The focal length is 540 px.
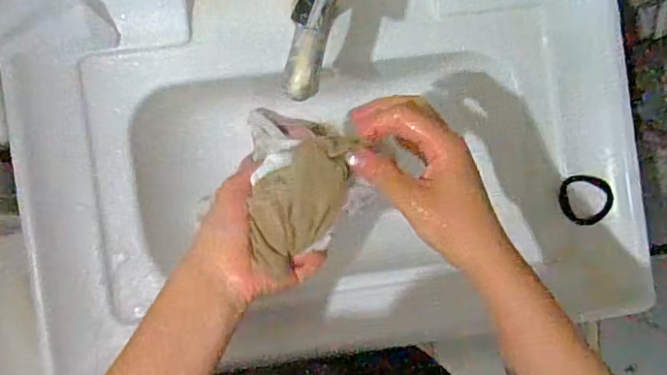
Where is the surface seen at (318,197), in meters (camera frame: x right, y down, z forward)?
(-0.010, 0.006, 0.350)

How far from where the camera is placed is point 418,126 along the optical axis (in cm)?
35.6

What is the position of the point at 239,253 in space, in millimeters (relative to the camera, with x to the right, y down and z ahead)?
(-62, 44, 357)

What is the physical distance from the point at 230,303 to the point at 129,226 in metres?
0.225

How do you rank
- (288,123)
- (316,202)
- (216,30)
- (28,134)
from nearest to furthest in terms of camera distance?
(316,202)
(28,134)
(216,30)
(288,123)

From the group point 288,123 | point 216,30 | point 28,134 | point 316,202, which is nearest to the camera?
point 316,202

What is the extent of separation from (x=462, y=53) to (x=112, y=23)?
14.02 inches

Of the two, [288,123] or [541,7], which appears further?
[288,123]

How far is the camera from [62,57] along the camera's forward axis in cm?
50.0

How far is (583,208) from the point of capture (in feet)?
1.855

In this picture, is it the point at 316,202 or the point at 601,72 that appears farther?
the point at 601,72

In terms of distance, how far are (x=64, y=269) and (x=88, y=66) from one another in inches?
7.75

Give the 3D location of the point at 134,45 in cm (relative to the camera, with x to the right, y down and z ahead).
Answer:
(-19.5, -14.0, 52.0)

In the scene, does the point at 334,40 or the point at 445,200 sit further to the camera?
the point at 334,40

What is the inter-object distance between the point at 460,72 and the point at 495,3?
0.253ft

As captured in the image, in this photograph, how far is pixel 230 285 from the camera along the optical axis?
1.155ft

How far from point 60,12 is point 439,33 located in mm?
372

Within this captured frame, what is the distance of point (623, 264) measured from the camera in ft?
1.830

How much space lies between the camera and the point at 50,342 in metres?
0.494

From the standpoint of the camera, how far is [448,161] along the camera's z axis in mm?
351

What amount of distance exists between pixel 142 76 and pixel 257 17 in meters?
0.133

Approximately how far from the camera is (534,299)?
1.125 feet

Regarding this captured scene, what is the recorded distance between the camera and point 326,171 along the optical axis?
1.150 ft
